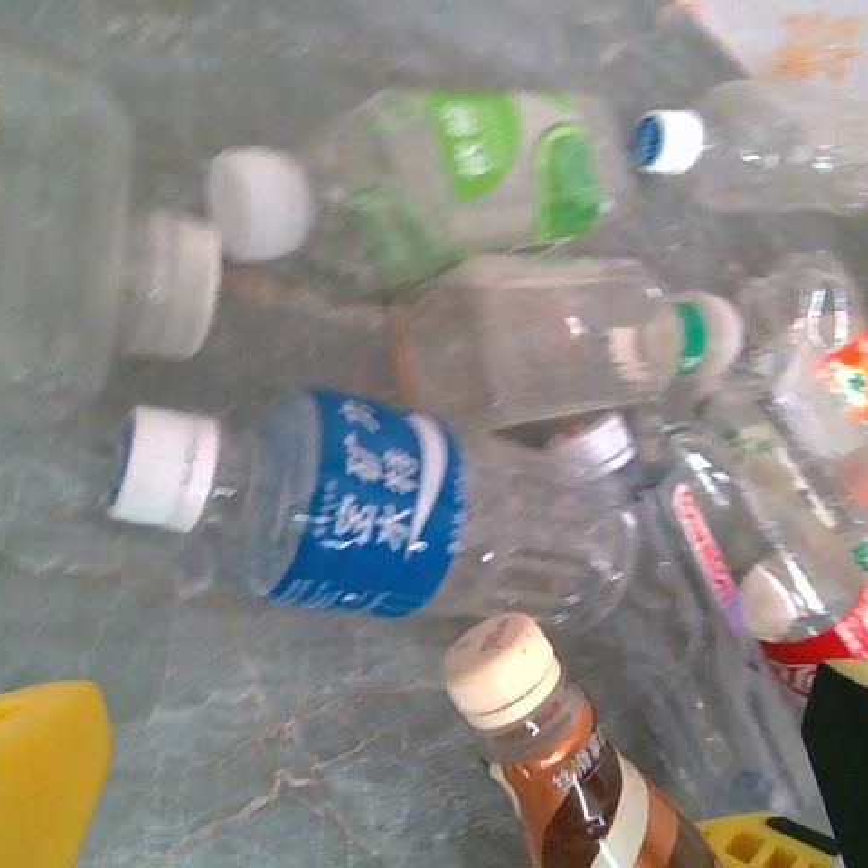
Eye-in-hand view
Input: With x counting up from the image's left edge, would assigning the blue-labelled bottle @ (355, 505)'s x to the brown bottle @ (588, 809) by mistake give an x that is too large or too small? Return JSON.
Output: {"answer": "too small"}
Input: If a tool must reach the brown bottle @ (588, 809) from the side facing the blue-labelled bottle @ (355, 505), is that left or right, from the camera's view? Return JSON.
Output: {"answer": "left"}
